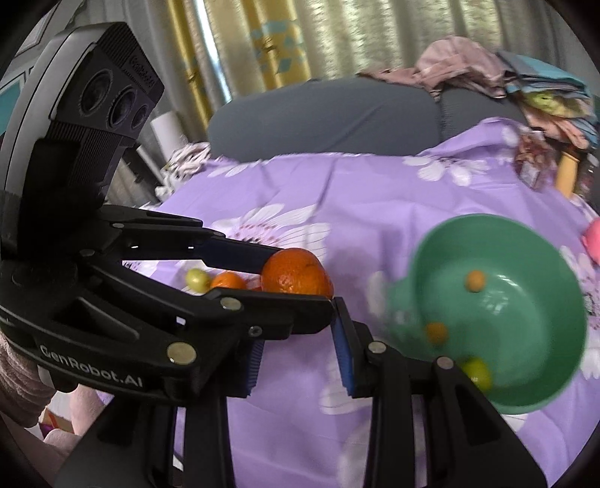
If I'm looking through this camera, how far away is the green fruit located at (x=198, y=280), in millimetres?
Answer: I'd say 291 millimetres.
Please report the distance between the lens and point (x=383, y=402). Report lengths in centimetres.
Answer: Looks like 5.0 centimetres.
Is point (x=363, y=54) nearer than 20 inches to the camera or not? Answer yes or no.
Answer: No.
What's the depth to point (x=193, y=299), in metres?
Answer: Around 0.063 metres.
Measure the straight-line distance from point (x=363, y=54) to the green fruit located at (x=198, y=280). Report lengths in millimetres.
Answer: 1049 millimetres or so.
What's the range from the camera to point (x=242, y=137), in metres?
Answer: Looks like 0.689 metres.
